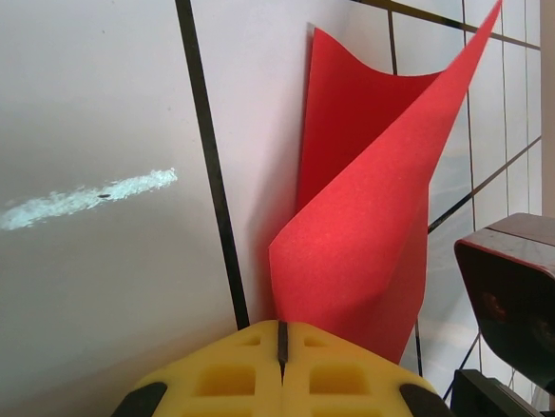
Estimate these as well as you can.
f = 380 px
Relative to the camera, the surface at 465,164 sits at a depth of 9 inches.
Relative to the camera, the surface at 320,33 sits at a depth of 4 inches.
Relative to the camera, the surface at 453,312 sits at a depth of 9 inches.
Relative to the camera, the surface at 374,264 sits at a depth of 5 inches.
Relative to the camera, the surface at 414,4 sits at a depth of 6 inches.
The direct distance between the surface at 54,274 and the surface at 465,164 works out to 9 inches.
